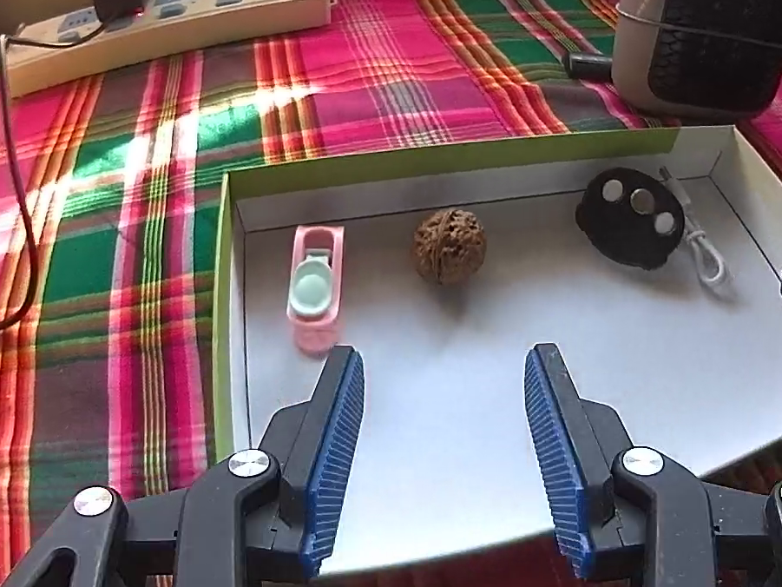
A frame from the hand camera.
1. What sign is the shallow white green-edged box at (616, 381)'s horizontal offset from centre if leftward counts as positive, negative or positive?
Negative
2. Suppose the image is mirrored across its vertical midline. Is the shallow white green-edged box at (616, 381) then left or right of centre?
Left
